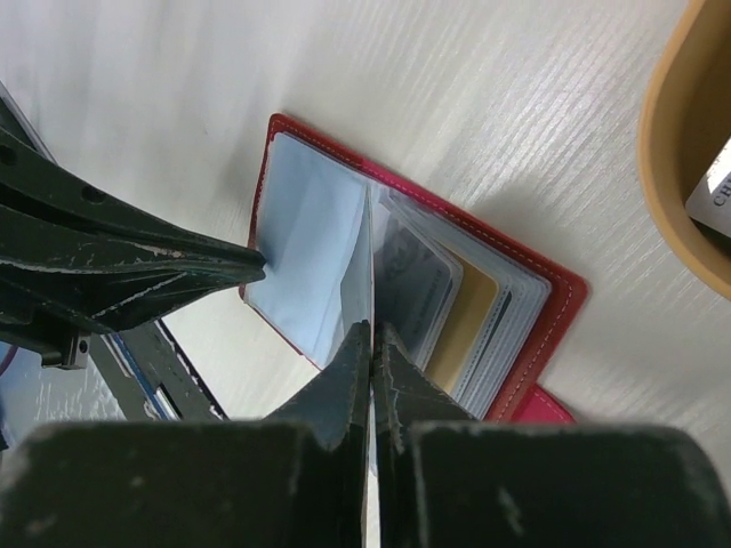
Could you estimate how far the point at (117, 239) is from the camera, in meters? Number only.
Answer: 0.208
Guess how far the point at (634, 460) is from the lens. I need it in meters. Number only.
Answer: 0.031
Say how far the point at (522, 40) is from the point at (287, 220). I need it in meters. Number only.
Answer: 0.124
Is the point at (281, 333) less than 0.18 m from the camera? Answer yes or no.
Answer: No.
The point at (224, 135) is it farther from camera than the point at (377, 66)? Answer yes or no.
Answer: Yes.
What's the distance to the point at (287, 220) from the camera position, in meters? Number only.
Answer: 0.230
Estimate the distance from the camera to the point at (522, 40). I need it in meters. Number only.
Answer: 0.155
